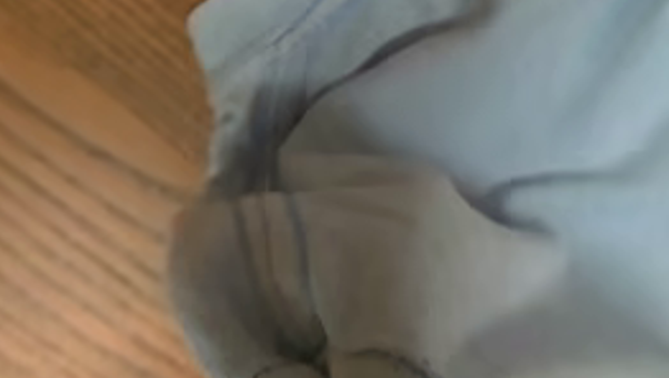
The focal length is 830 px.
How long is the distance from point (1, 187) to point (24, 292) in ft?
0.10

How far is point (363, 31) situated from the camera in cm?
20.0

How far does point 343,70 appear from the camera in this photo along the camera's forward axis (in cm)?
20.3

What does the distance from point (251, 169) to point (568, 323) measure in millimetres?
87

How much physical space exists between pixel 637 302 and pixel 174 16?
135 mm

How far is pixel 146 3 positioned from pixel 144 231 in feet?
0.19

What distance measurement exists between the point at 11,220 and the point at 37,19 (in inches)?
2.14

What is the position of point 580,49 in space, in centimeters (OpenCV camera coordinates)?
(5.8, -3.3, 19.6)

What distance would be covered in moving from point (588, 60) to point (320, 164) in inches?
2.71

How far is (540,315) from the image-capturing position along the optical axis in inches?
7.91

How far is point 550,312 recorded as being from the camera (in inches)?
7.96

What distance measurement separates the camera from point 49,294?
8.94 inches

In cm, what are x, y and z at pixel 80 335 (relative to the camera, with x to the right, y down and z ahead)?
(-7.0, 4.1, 23.1)

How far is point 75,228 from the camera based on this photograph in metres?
0.22

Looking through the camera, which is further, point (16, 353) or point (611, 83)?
point (16, 353)

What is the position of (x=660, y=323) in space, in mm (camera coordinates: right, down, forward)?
(83, 34, 210)

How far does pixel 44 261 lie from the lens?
22.4 cm

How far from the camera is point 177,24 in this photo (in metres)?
0.20

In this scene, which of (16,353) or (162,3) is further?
(16,353)

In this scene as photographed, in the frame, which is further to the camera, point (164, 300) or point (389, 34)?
point (164, 300)

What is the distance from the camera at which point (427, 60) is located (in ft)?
0.65
